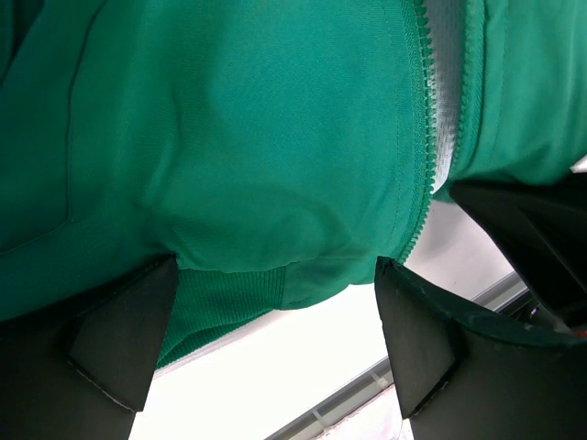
Q: how far apart the zip at (424, 137) and the ribbed hem at (230, 297)
Reply in plain English.
A: About 10.1 cm apart.
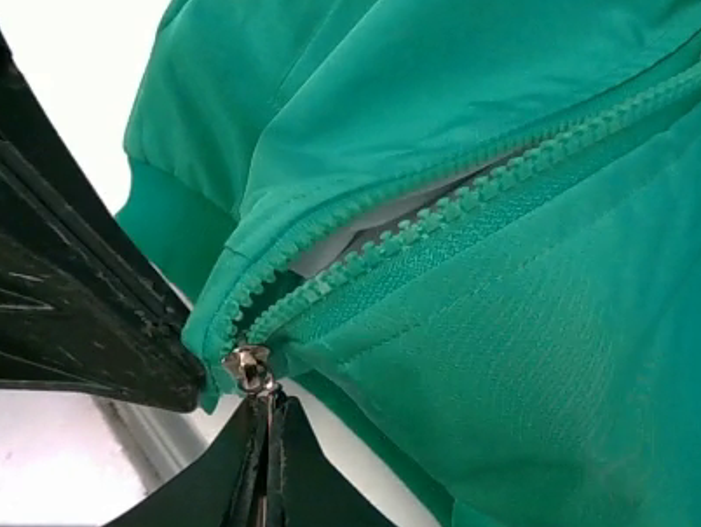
Q: how far apart the spot at (102, 116) and the metal zipper slider at (246, 367)
Reply in plain English.
A: About 28.1 cm apart.
